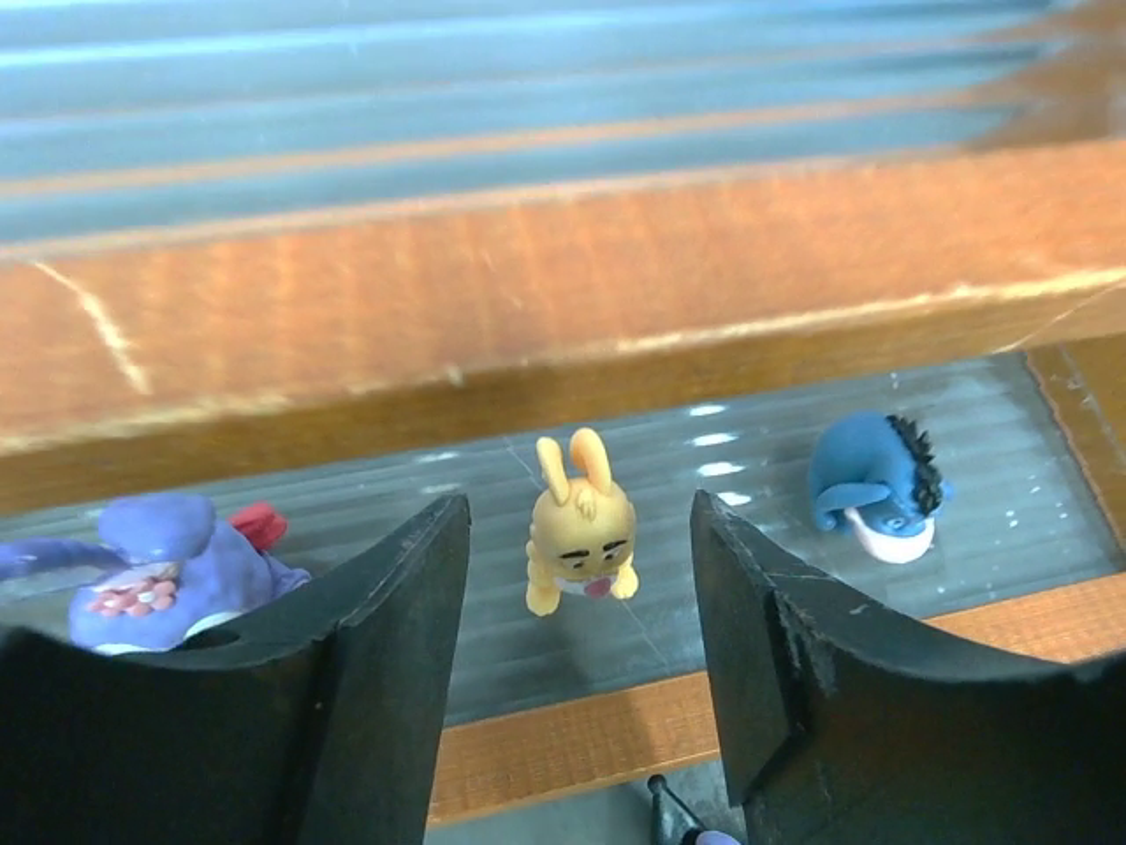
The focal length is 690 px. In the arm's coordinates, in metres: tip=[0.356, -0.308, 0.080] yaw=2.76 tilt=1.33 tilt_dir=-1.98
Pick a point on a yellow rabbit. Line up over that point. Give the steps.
Yellow rabbit: at (577, 548)
Going straight down, the gripper lands at: (576, 512)
Error right in the picture ≈ 0.001 m
Error up in the picture ≈ -0.007 m
Picture right, in the arm's axes = (cos(yaw), sin(yaw)) = (cos(2.76), sin(2.76)) = (-0.928, 0.372)
Picture up, in the arm's axes = (-sin(yaw), cos(yaw)) = (-0.372, -0.928)
Move = error right × picture right + error up × picture up = 0.001 × (-0.928, 0.372) + (-0.007) × (-0.372, -0.928) = (0.002, 0.007) m
Target = tip + move = (0.356, -0.308) + (0.002, 0.007) = (0.358, -0.301) m
Distance to move = √(0.002² + 0.007²) = 0.007 m
Lined up before the move (within 0.02 m)? 0.007 < 0.02, so yes
